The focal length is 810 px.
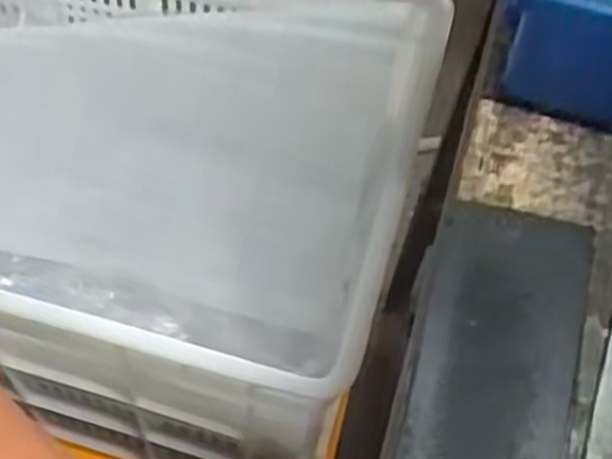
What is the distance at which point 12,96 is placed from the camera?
613 mm

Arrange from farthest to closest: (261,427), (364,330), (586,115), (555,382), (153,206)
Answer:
(153,206)
(261,427)
(364,330)
(586,115)
(555,382)

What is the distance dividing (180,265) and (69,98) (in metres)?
0.149

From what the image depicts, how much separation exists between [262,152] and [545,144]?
0.228 metres

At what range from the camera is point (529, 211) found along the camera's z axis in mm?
378

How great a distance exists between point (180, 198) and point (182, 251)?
4.0 cm

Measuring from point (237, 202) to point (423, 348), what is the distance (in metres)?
0.287

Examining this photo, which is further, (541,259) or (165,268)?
(165,268)

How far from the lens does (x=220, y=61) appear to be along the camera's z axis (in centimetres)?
55.5

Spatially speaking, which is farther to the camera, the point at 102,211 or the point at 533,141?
the point at 102,211

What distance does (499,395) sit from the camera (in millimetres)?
316

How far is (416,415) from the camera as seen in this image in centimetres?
31.0

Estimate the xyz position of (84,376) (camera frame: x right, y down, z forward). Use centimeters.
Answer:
(-15.1, 10.0, 53.0)

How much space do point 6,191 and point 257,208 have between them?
197 millimetres

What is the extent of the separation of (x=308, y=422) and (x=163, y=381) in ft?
0.314

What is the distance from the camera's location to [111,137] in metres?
0.580

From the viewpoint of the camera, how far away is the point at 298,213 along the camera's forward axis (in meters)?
0.594

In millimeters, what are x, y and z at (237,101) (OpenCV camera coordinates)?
(-48, -86, 557)

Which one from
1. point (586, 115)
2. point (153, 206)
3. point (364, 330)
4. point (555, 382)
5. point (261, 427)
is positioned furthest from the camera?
point (153, 206)

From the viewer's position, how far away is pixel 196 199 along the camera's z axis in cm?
58.5

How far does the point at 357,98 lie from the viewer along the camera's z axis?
0.557 metres

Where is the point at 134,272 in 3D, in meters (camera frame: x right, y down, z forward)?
(-0.130, 0.032, 0.599)

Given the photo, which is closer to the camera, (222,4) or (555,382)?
(555,382)
